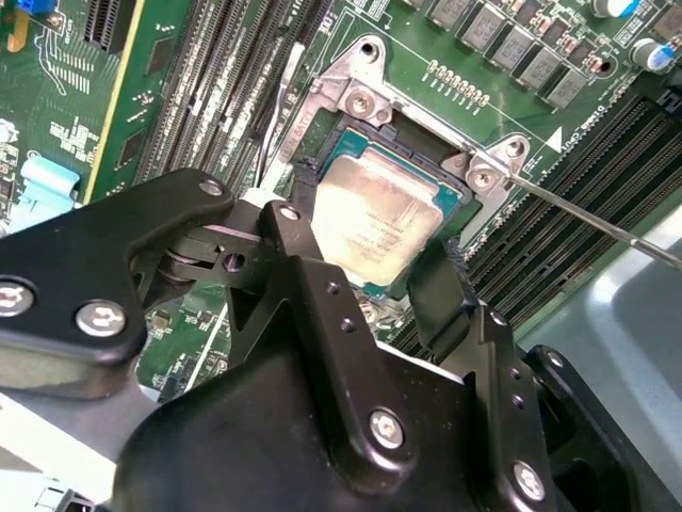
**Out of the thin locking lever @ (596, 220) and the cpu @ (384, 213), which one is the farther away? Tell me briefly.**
That would be the cpu.

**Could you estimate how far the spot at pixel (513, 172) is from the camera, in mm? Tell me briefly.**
Its depth is about 140 millimetres.

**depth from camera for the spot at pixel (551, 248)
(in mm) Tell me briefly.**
Its depth is about 156 millimetres.

